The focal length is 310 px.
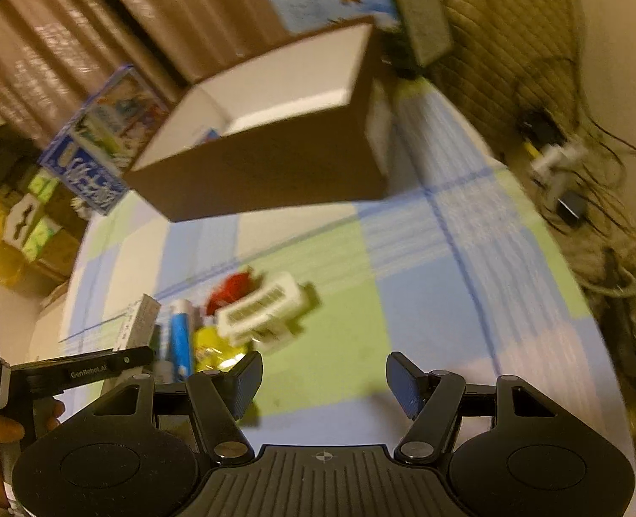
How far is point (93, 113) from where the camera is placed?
0.48 m

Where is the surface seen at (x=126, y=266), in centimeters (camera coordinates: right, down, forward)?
(-33.1, 0.9, 47.7)

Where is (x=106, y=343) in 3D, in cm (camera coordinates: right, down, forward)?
(-33.3, 12.5, 40.6)

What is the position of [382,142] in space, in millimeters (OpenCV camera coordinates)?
(67, -123, 315)

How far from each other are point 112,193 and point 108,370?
56.8cm

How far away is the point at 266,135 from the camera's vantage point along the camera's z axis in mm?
271

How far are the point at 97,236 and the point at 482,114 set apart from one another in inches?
36.52

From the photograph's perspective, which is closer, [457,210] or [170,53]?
[457,210]

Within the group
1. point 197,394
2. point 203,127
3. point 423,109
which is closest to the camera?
point 197,394

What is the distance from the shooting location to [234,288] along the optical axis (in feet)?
1.01

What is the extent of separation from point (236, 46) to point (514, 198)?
1.46m

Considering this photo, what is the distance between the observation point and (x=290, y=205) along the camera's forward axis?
370 mm

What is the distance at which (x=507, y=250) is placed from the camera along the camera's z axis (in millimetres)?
236

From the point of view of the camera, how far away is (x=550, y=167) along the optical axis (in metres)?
0.55

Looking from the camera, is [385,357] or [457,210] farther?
[457,210]

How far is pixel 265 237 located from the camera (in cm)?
36.5

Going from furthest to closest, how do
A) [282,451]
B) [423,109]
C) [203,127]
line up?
[203,127] > [423,109] > [282,451]

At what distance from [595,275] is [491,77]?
47.1 cm

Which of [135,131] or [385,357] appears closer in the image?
[385,357]

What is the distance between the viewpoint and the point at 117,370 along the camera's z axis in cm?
21.1

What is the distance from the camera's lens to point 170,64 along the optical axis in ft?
4.10

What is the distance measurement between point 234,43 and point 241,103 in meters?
1.02

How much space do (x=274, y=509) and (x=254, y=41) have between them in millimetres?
1653
